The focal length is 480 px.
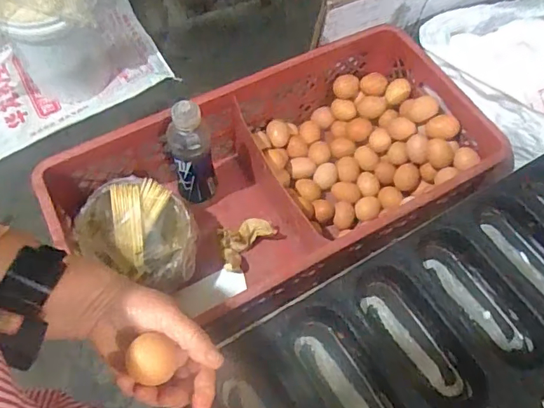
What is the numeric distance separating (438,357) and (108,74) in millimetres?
1532

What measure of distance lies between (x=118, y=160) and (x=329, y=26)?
1.353ft

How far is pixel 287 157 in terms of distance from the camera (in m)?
0.87

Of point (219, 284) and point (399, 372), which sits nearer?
point (399, 372)

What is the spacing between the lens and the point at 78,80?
154.5 centimetres

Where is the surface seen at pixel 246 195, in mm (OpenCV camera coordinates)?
(-45, -15, 862)

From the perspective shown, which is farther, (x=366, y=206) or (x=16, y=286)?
(x=366, y=206)

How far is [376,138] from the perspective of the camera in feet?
2.87

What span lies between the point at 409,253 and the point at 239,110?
36.1 cm

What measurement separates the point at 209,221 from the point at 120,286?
1.437 feet

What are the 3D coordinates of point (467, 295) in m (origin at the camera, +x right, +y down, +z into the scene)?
(0.243, 0.114, 0.597)

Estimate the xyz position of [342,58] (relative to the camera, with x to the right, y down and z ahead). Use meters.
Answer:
(0.128, -0.264, 0.872)

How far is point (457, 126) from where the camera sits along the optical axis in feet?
2.62

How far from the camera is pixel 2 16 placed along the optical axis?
1335 mm

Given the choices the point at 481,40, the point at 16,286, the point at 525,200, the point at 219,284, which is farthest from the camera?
the point at 481,40

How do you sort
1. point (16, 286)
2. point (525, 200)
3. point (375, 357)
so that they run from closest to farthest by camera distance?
point (16, 286) → point (375, 357) → point (525, 200)

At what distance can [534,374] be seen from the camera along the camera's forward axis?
20.84 inches

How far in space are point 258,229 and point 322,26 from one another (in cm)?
35.8

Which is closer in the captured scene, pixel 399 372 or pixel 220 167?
pixel 399 372

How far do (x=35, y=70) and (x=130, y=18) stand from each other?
424mm

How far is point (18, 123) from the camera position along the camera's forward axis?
62.59 inches

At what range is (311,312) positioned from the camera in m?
0.55

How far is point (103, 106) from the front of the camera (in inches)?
64.61
